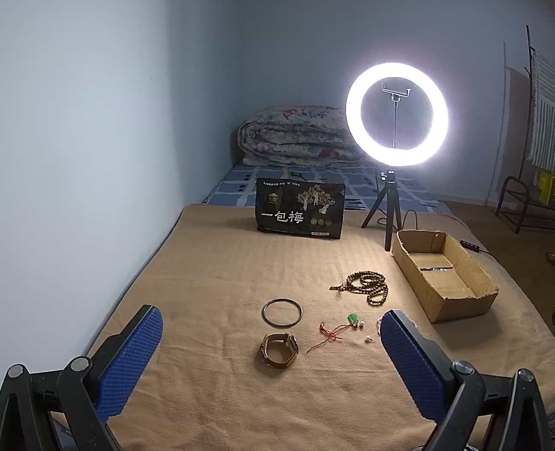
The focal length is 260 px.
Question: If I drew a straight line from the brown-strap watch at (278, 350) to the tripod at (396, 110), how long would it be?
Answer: 23.3 in

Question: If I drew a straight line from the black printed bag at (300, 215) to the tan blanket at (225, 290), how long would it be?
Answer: 11.7 in

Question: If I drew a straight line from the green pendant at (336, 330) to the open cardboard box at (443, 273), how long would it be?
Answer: 13.1 in

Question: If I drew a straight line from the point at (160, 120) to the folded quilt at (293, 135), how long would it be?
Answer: 33.6 in

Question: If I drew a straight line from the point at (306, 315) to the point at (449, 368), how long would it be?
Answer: 16.0 in

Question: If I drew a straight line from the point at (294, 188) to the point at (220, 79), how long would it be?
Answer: 30.2 in

